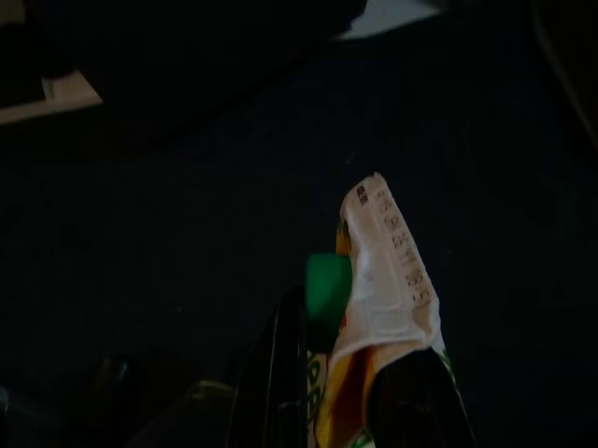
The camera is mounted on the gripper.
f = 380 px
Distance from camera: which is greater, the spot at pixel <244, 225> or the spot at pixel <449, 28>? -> spot at pixel <449, 28>
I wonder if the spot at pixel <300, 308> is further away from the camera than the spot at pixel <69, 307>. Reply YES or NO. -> NO
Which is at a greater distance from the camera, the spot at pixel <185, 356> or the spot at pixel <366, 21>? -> spot at pixel <366, 21>
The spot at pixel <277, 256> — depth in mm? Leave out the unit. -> 668
